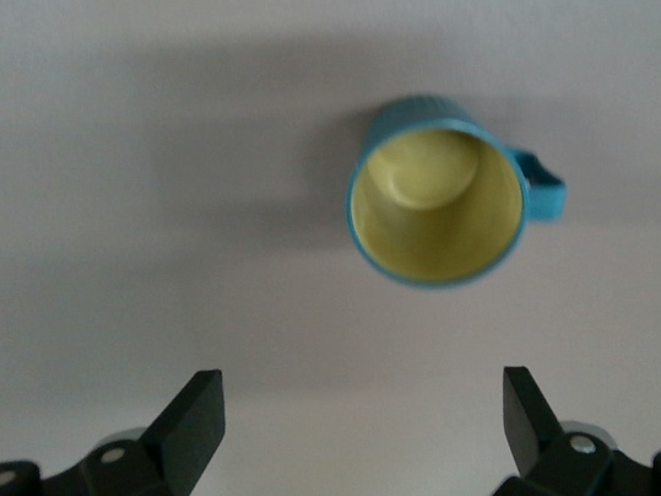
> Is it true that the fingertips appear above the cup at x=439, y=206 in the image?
No.
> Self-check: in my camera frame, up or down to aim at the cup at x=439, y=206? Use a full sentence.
For the fingers to point right at the cup at x=439, y=206, the wrist-cam view says move up.
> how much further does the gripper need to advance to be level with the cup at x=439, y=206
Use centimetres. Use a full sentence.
In the gripper's forward direction, the gap from the tips to the cup at x=439, y=206 measures 15.2 cm.
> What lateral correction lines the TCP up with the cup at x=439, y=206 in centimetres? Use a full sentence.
Laterally, the cup at x=439, y=206 lies away from the gripper tips by 4.1 cm to the right.
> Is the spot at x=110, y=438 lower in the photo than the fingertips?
Yes.
